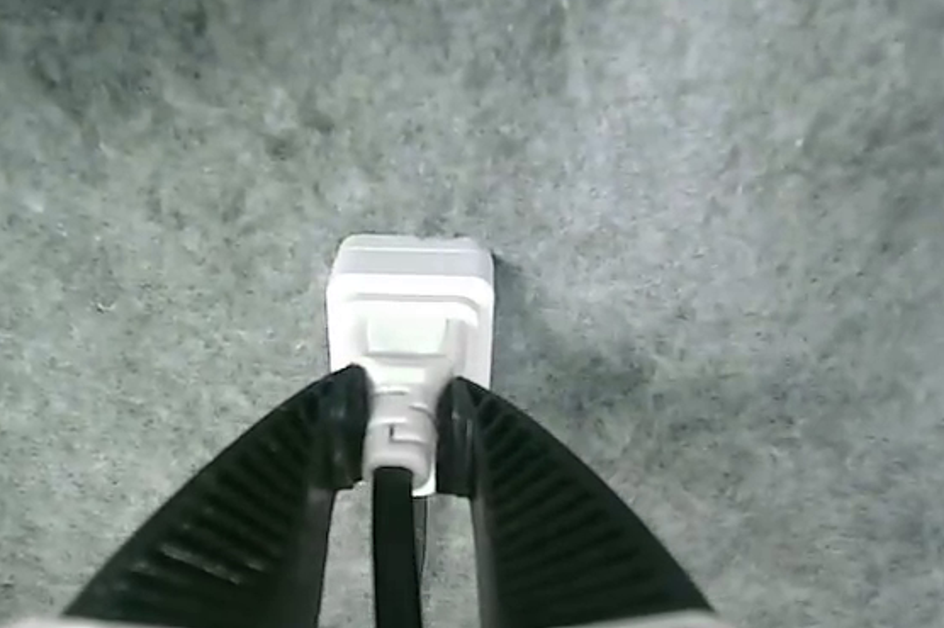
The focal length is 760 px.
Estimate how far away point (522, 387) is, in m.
0.15
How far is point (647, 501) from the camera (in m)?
0.16
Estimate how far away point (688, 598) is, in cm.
8.2
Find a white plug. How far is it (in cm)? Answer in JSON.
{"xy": [411, 299], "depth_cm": 12.4}
